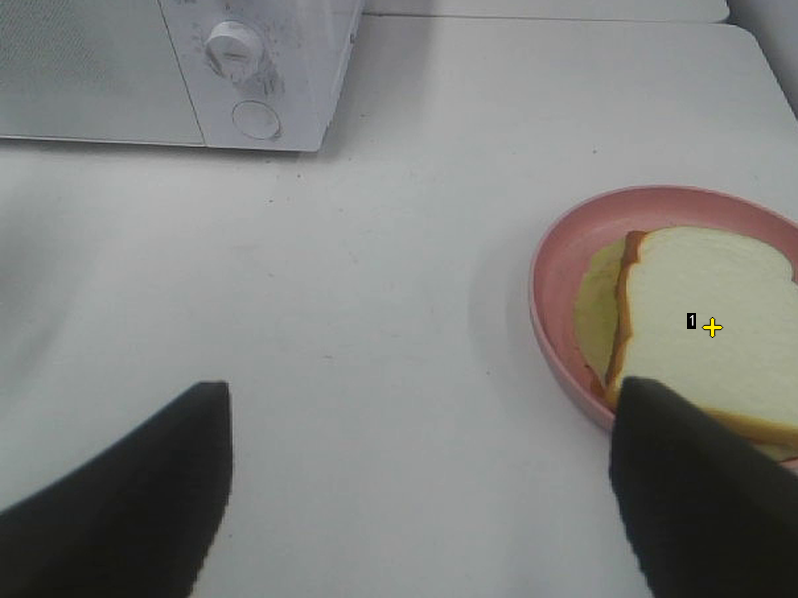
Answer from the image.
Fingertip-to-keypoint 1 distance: 11.7 inches.
